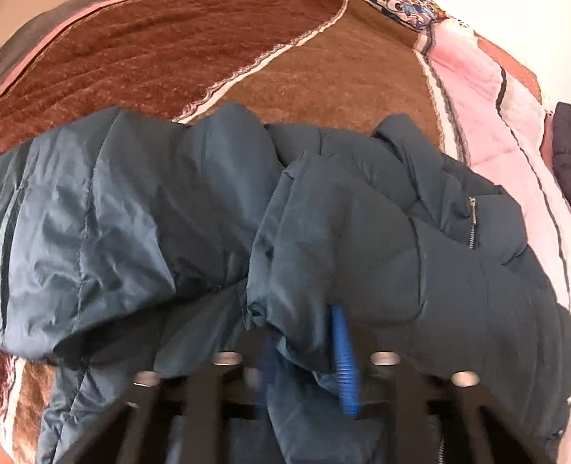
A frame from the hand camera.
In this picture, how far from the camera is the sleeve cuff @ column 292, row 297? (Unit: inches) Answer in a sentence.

The sleeve cuff @ column 292, row 297 has a depth from the camera of 4.0 inches.

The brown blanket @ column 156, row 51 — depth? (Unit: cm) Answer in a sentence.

Relative to the camera, the brown blanket @ column 156, row 51 sits at a depth of 24.3 centimeters.

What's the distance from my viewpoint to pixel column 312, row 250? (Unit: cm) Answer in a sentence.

Relative to the camera, pixel column 312, row 250 sits at a depth of 11.5 centimeters.

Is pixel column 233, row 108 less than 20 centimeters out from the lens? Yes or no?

yes

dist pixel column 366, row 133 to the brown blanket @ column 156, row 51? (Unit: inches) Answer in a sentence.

The distance separating pixel column 366, row 133 and the brown blanket @ column 156, row 51 is roughly 10.5 inches.

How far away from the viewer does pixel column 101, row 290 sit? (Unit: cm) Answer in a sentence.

From the viewpoint of this photo, pixel column 101, row 290 is 8.5 centimeters away.

